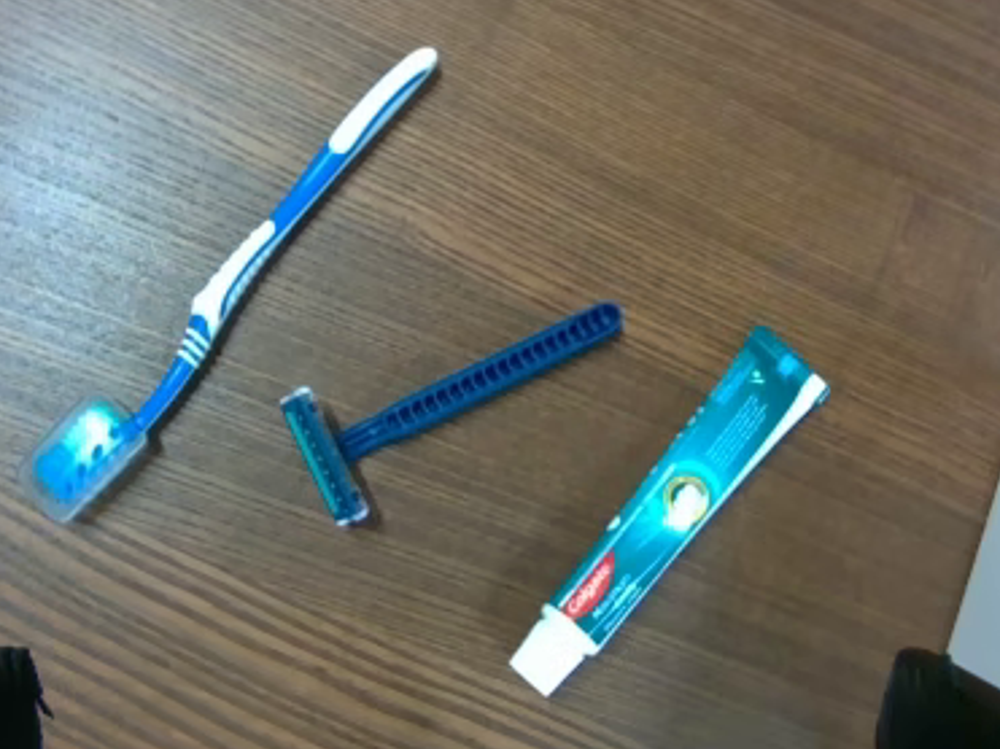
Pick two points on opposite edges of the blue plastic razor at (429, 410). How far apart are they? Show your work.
Physical span ~ 11.0 cm
Edge pixels: (309, 465), (621, 323)
Span in pixels = sqrt((621 - 309)**2 + (465 - 323)**2) = 343 px
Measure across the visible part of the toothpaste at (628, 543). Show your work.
Physical span ~ 14.2 cm
Edge pixels: (515, 669), (796, 357)
Span in pixels = sqrt((796 - 515)**2 + (669 - 357)**2) = 420 px
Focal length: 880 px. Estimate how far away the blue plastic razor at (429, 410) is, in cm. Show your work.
Distance from the camera = focal length * physical span / span in pixels = 880 * 11.0 / 343 = 28.2 cm
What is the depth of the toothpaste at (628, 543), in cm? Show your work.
Distance from the camera = focal length * physical span / span in pixels = 880 * 14.2 / 420 = 29.8 cm
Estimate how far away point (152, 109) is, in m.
0.282
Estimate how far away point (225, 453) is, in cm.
27.7
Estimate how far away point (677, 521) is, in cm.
28.1
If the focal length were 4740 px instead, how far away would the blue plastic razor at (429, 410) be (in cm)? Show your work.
Distance from the camera = focal length * physical span / span in pixels = 4740 * 11.0 / 343 = 152.0 cm
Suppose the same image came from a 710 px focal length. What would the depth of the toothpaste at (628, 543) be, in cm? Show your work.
Distance from the camera = focal length * physical span / span in pixels = 710 * 14.2 / 420 = 24.0 cm
